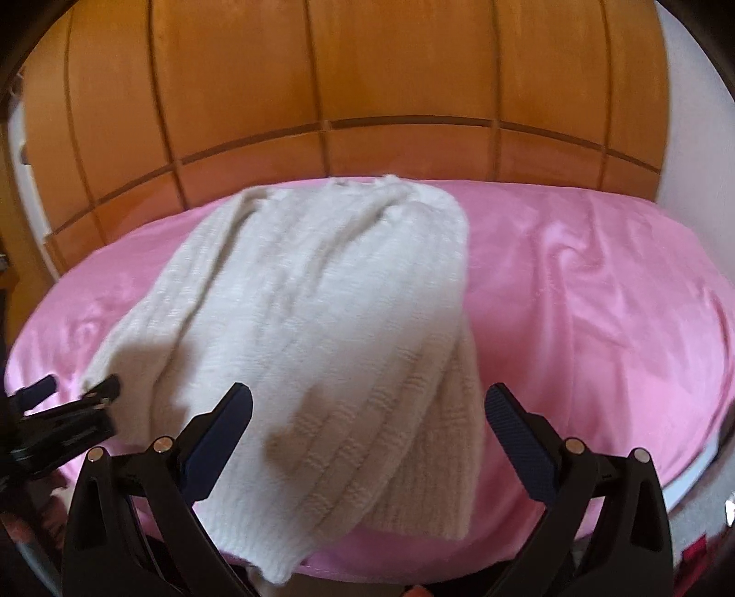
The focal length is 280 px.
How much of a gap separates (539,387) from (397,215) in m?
0.27

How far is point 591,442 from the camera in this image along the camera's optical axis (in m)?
0.15

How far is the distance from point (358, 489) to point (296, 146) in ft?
2.29

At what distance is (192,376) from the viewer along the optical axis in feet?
0.73

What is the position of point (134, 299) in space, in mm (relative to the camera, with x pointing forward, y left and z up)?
(370, 400, 26)

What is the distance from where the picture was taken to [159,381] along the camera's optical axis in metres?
0.22

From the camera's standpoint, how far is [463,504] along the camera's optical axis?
0.13m

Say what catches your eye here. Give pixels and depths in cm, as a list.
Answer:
- pink bedspread (597, 299): 25.4 cm

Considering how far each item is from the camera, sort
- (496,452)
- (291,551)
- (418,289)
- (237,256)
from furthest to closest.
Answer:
(237,256) > (418,289) > (496,452) > (291,551)

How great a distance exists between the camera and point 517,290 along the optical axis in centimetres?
27.1

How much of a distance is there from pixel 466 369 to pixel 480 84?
681 mm

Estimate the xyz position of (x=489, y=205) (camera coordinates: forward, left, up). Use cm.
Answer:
(43.4, -20.6, 18.6)

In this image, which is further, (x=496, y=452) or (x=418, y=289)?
(x=418, y=289)

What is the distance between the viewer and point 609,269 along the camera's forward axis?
29.0 cm

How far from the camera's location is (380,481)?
0.487 feet

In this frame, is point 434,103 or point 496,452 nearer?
point 496,452

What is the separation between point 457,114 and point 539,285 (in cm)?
52.7

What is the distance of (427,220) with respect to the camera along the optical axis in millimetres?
367
